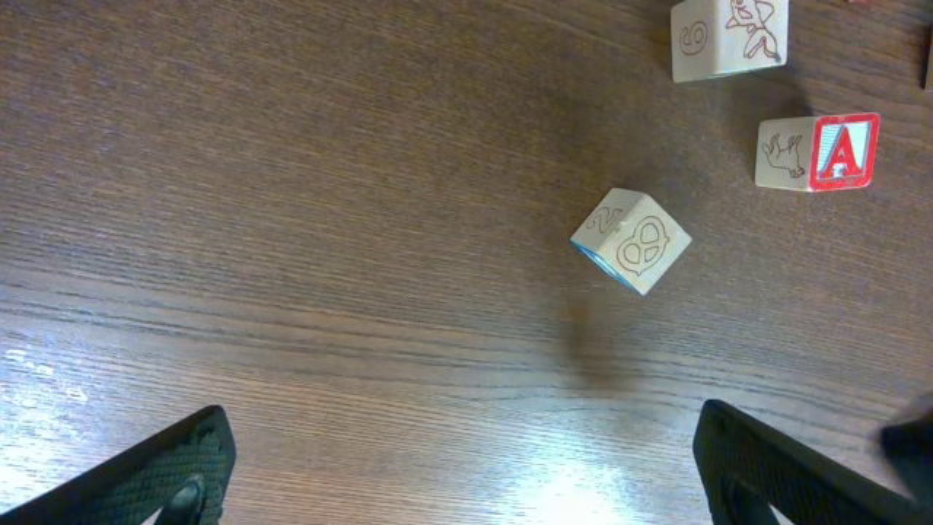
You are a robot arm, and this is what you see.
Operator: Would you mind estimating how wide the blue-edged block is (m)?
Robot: 0.039 m
